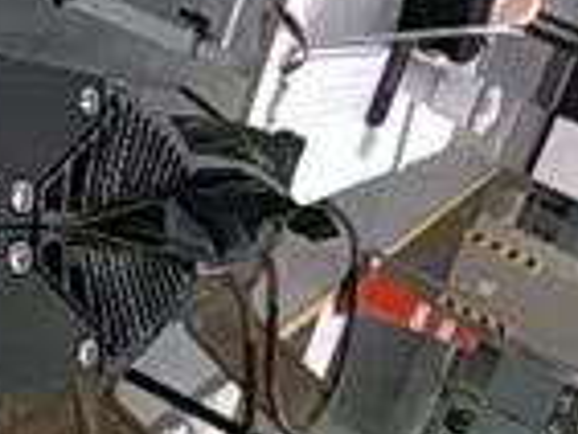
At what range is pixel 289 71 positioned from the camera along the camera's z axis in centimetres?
116.7

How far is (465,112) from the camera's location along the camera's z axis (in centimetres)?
156.8

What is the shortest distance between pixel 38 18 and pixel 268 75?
0.92 metres

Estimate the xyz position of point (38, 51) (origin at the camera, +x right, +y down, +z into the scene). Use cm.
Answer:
(-48.8, -33.6, 194.1)

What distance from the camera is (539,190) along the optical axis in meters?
8.71

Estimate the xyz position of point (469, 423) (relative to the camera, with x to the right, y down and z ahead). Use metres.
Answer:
(1.970, 2.264, 9.481)

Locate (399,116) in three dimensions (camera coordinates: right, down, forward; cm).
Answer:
(22.1, -19.7, 174.0)

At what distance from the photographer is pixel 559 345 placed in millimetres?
7277

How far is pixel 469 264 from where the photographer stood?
7472mm

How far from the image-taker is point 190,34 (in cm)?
128.4

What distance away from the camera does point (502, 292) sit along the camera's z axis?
739.9cm

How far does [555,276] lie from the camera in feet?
23.66

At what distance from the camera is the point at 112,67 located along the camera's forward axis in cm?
217.0

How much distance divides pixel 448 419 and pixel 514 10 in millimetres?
8241
